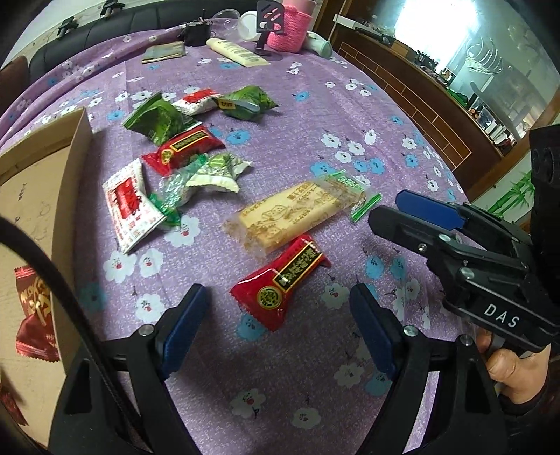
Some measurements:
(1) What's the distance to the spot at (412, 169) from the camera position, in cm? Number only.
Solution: 22.6
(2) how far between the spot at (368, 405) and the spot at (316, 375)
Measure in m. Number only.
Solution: 0.050
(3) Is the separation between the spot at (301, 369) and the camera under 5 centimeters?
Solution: no
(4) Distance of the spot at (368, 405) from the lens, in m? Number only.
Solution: 0.100
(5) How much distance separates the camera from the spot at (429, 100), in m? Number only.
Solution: 0.597
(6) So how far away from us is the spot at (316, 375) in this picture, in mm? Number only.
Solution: 108
